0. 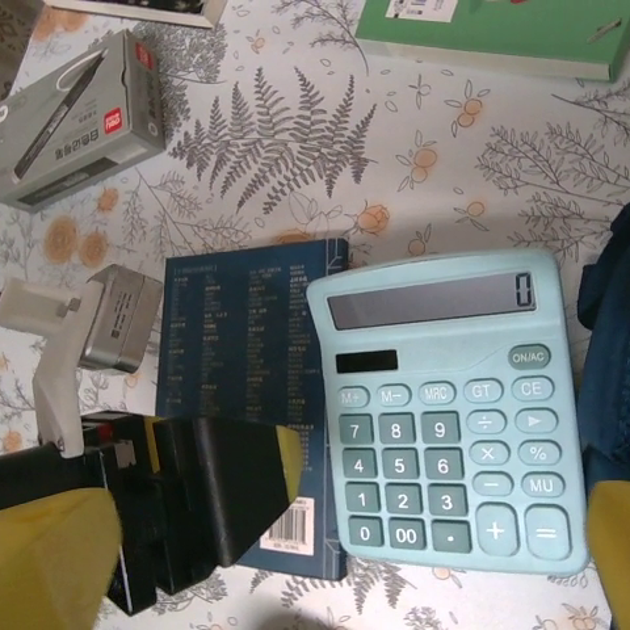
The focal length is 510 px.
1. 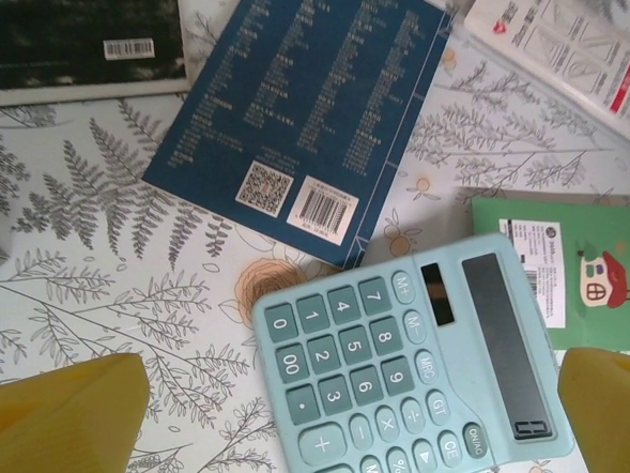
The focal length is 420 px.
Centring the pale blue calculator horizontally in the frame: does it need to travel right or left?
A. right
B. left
B.
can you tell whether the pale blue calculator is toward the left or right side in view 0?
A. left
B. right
B.
